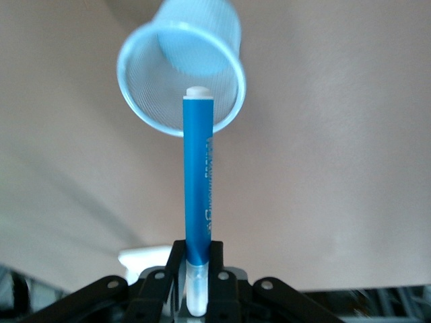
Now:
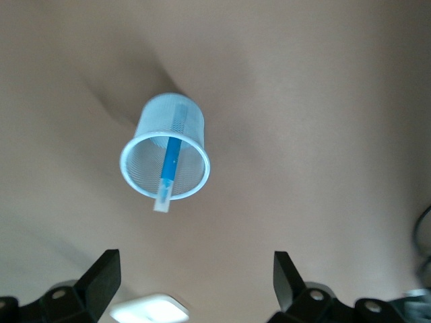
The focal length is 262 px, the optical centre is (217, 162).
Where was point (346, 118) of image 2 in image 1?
out of view
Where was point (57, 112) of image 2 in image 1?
[41, 1]
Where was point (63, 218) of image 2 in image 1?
[63, 151]
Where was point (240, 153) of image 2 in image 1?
[282, 88]
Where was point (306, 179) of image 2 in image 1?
[363, 134]
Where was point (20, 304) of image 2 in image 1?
[30, 236]
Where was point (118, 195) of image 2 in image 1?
[124, 130]
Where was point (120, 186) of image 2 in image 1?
[127, 119]
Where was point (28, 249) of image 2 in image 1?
[29, 183]
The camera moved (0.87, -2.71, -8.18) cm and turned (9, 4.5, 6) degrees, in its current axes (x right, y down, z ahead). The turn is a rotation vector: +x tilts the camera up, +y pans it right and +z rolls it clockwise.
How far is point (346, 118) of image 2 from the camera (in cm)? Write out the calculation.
Match in image 1: out of view, so can't triangulate
Depth ≈ 34.7 cm
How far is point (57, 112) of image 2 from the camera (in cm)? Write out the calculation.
Match in image 1: (41, 1)
Lens distortion: small
With the camera's turn undone = (41, 1) rotated by (-9, -4.5, -6) degrees = (11, 65)
Disparity in y = 65 - 112 = -47 px
Pixels from centre = 65 - 162 = -97 px
Depth = (focal length · move down - pixels from centre · move ahead) / disparity = (262 · (-2.71) - (-97) · (-8.18)) / (-47) = (-710.02 - 793.46) / (-47) = -1503.48 / (-47) = 32.0 cm
